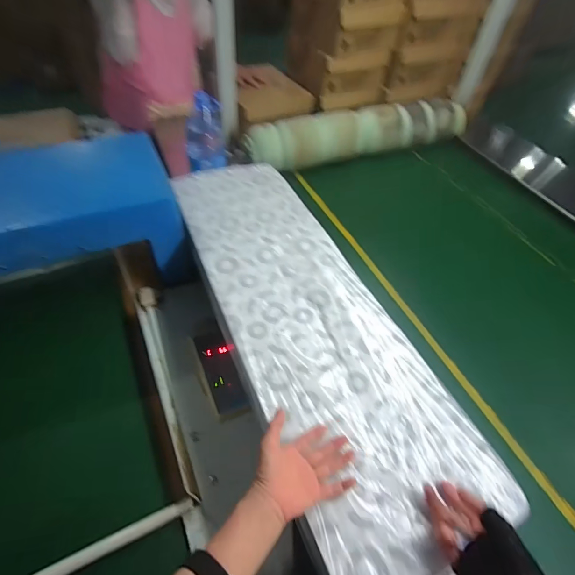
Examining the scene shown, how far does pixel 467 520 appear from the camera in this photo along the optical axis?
0.442m

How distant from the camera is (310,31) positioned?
1068mm

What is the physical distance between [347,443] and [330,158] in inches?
35.73

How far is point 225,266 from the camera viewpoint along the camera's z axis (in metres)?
0.707

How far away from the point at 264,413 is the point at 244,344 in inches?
4.73

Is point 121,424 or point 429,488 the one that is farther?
point 121,424

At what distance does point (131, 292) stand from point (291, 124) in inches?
27.04

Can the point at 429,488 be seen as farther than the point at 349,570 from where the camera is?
Yes

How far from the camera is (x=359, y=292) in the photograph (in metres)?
0.685

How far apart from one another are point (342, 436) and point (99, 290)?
0.813m

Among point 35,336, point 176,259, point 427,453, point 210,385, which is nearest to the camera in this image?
point 427,453

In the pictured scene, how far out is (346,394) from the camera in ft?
1.812

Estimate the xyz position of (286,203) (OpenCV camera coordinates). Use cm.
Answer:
(-0.3, -20.0, 85.5)

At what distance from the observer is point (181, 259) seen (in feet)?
2.624

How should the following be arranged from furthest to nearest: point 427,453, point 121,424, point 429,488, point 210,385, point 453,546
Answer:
point 121,424 > point 210,385 > point 427,453 > point 429,488 > point 453,546

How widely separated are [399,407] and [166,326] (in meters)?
0.505

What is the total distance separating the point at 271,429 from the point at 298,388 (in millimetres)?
108

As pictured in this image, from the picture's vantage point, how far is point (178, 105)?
1245 millimetres

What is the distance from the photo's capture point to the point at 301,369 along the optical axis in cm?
57.8

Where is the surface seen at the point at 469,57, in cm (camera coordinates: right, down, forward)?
(59.5, -75.3, 119.1)

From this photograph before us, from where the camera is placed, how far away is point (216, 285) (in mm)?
670

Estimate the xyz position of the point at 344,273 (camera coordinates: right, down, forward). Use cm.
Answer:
(11.2, -2.7, 71.3)
